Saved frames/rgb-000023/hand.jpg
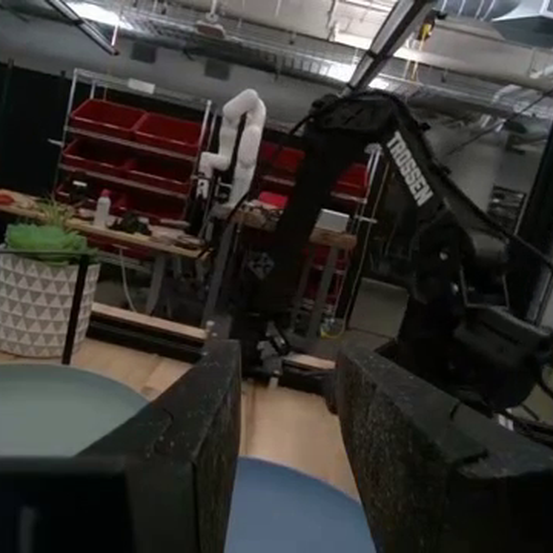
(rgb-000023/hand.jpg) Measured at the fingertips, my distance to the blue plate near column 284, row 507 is 27.9 centimetres.
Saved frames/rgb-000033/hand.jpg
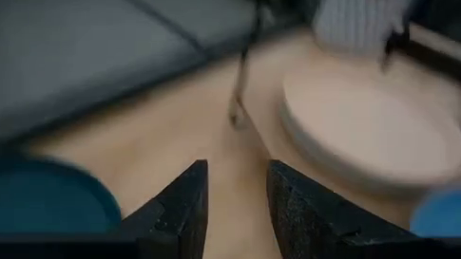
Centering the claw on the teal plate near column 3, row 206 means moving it 18.9 centimetres to the left and 9.9 centimetres down.
